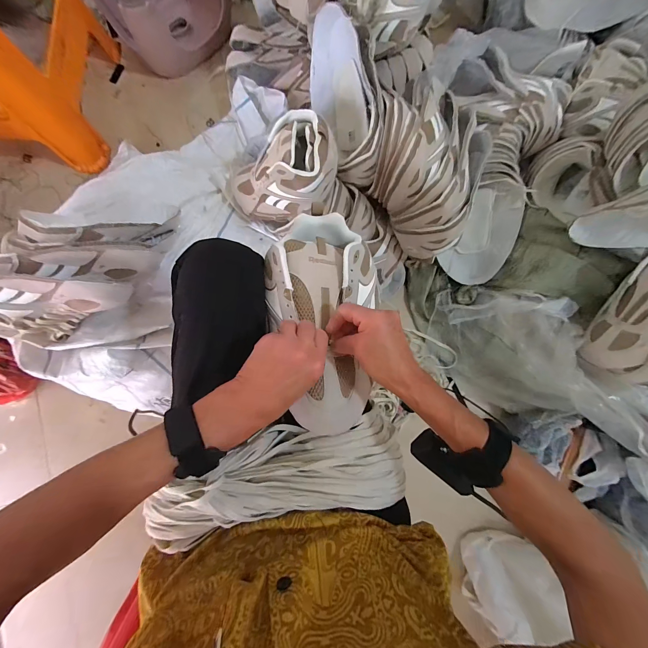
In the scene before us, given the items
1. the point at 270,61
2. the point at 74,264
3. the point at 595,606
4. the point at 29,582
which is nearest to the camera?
the point at 29,582

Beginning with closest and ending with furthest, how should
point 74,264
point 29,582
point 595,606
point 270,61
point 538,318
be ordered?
1. point 29,582
2. point 595,606
3. point 74,264
4. point 538,318
5. point 270,61

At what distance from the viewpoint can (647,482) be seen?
56.0cm

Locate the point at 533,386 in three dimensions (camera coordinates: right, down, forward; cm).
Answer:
(45.8, 13.6, 62.3)

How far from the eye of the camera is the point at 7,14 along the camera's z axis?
69.4cm

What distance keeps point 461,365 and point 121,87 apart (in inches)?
43.85

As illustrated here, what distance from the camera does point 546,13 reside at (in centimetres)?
66.8

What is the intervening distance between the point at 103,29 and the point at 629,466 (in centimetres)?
153.6

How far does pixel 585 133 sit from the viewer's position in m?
0.623

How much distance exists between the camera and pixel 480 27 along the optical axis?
0.780m

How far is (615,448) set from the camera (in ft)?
2.084

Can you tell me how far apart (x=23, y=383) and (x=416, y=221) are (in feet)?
2.847

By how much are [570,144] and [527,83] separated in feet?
0.512

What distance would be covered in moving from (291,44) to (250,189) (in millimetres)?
361

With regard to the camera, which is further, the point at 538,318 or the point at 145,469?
the point at 538,318

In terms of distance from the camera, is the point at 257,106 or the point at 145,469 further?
the point at 257,106

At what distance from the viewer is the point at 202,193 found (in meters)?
0.655

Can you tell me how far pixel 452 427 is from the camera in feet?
0.864

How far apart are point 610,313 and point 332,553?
2.198 ft

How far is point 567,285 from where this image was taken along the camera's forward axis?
608mm

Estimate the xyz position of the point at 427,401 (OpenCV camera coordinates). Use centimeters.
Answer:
(9.8, 7.3, 27.0)

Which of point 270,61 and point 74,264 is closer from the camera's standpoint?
point 74,264

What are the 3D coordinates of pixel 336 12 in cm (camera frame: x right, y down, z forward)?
(2.2, -55.0, 50.3)
